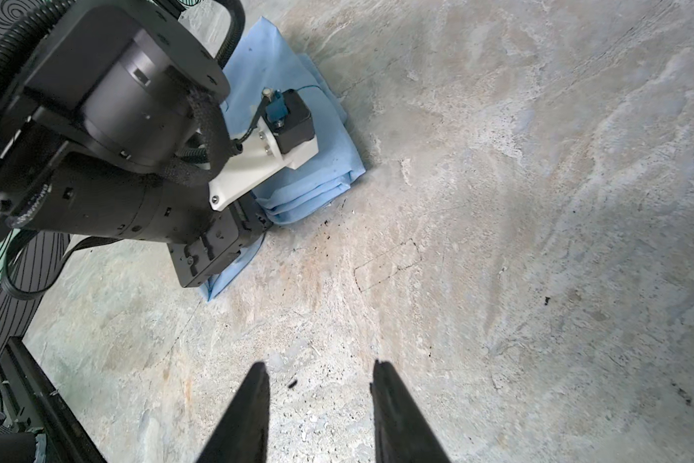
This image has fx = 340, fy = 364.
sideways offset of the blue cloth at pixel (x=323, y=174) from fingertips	right by 0.8 centimeters
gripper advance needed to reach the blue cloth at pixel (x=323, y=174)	20.5 centimeters
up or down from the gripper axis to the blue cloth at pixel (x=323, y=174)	down
